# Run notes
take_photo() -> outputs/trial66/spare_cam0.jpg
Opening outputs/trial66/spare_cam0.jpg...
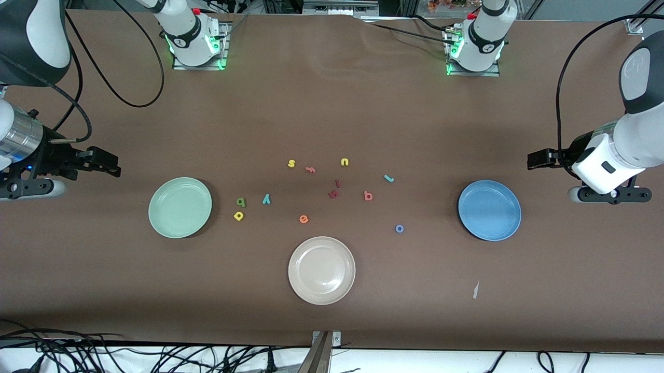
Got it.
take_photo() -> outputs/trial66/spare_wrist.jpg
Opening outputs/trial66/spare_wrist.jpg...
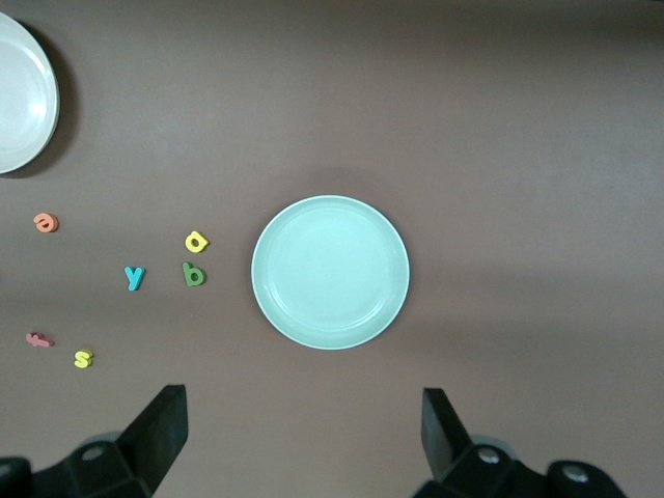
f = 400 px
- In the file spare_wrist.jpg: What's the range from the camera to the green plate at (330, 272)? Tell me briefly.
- Depth: 526 mm.
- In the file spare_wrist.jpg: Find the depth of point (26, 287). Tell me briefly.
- 555 mm.
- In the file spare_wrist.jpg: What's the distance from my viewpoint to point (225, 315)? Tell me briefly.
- I'd say 548 mm.
